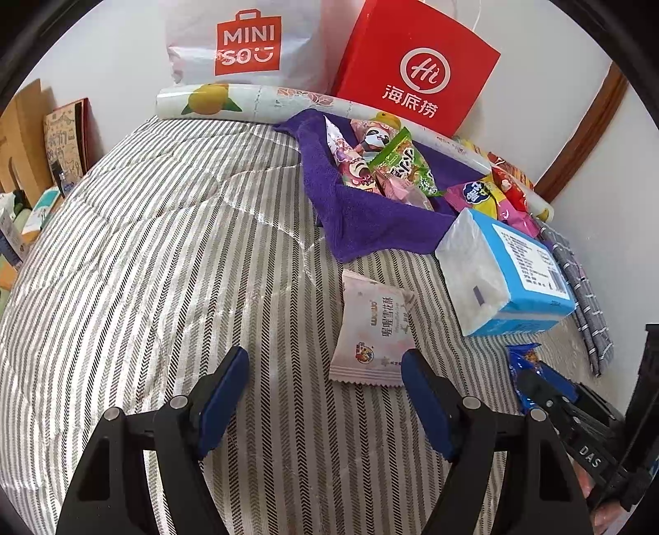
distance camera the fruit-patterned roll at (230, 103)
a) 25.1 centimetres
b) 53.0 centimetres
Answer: a) 25.1 centimetres
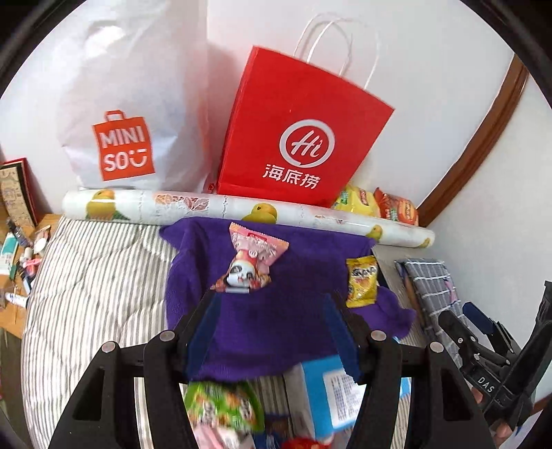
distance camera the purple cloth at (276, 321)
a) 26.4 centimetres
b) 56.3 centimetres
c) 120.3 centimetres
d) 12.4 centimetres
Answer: a) 26.4 centimetres
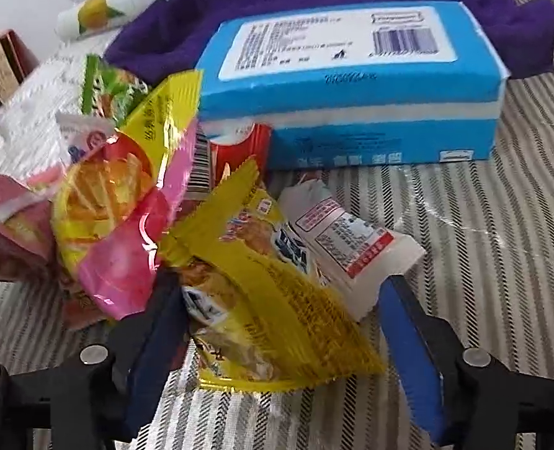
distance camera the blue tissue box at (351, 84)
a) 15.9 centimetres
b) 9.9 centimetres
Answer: a) 15.9 centimetres
